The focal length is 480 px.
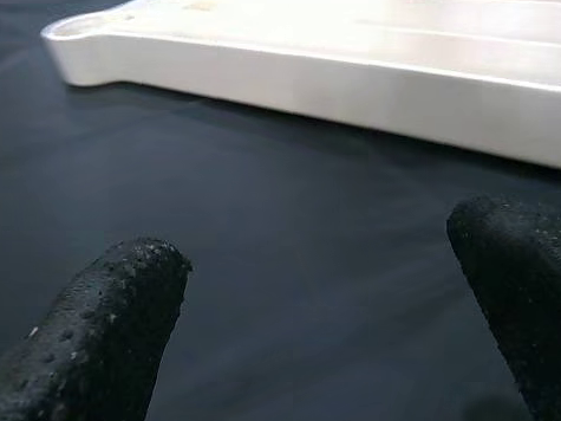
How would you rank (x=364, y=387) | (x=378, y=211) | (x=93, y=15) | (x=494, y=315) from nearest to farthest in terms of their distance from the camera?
(x=494, y=315) < (x=364, y=387) < (x=378, y=211) < (x=93, y=15)

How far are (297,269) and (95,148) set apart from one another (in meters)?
0.148

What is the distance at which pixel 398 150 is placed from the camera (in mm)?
230

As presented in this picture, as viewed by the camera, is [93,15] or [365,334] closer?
[365,334]

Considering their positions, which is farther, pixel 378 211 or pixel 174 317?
pixel 378 211

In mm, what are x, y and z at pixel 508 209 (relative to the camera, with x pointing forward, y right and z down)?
(86, 42, 0)

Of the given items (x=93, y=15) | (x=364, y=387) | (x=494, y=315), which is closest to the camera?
(x=494, y=315)

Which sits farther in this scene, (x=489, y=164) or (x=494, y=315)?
(x=489, y=164)

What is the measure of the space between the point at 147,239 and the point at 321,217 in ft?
0.376

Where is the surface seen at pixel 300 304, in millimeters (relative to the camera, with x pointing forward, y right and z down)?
(169, 7, 33)

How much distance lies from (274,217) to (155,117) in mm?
122

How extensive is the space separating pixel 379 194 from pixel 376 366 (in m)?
0.082

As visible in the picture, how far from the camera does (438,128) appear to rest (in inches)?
8.41

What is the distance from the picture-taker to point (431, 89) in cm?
20.4

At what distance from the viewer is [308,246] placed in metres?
0.190

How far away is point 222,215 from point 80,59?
18.6cm

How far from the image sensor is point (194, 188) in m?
0.227

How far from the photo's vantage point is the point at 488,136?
20.2 cm

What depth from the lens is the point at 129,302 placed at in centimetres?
7.7

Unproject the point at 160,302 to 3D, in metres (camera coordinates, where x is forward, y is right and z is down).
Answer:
(0.089, -0.022, 0.017)

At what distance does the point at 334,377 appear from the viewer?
0.145 m

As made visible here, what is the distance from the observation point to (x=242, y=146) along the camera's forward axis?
0.820 feet

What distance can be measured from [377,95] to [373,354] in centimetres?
12.3
